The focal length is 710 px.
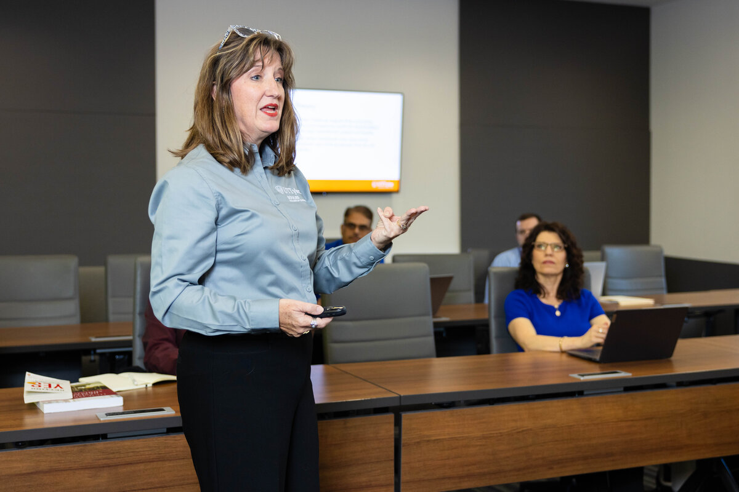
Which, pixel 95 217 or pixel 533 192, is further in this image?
pixel 533 192

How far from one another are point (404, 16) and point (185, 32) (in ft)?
6.62

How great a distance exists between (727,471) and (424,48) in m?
4.93

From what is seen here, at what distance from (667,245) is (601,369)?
5.35m

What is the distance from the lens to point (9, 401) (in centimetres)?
201

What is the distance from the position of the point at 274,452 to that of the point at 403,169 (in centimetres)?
537

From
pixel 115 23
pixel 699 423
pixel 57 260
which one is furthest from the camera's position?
pixel 115 23

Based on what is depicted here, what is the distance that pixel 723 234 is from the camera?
6.56m

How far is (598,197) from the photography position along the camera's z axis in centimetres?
738

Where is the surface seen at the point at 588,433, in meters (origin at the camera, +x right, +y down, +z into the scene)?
(0.72, 0.62, 2.33)

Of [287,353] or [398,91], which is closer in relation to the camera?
[287,353]

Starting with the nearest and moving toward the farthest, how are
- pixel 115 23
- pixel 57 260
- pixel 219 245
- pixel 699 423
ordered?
pixel 219 245 < pixel 699 423 < pixel 57 260 < pixel 115 23

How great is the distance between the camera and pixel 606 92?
738cm

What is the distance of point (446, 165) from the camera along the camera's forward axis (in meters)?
6.81

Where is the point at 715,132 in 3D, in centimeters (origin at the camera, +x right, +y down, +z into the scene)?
(324, -106, 663)

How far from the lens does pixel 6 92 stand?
18.2ft

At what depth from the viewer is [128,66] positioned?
5863 mm

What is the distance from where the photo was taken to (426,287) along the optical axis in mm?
3174

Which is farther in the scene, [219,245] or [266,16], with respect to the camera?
[266,16]

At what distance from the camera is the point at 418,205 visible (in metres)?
6.70

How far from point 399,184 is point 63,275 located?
11.3ft

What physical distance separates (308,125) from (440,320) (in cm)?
303

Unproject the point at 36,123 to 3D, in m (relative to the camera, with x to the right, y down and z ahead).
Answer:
(-2.65, -0.97, 5.65)
